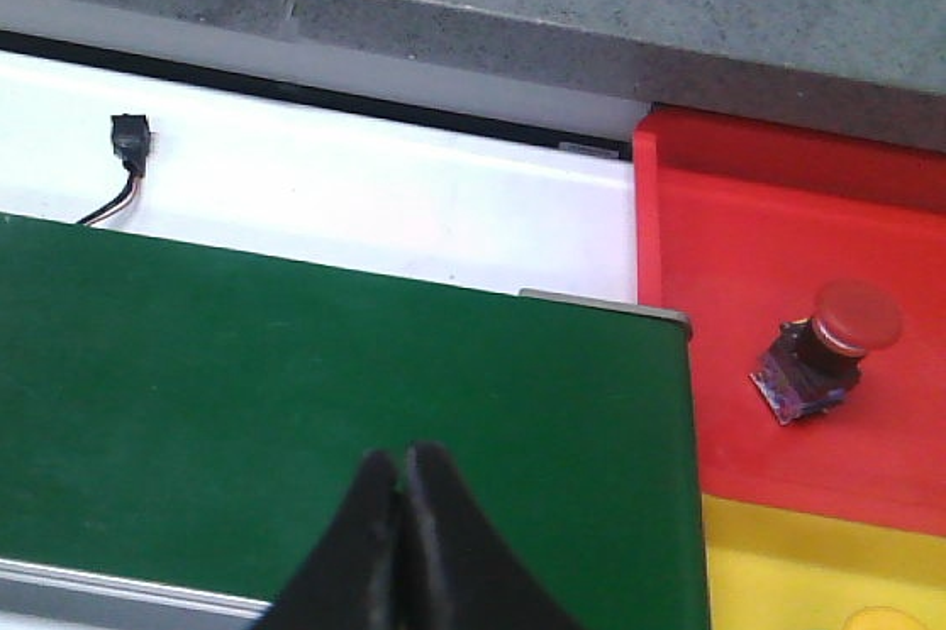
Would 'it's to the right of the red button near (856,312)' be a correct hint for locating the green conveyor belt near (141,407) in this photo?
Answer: no
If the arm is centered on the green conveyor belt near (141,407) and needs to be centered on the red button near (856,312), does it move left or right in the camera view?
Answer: right
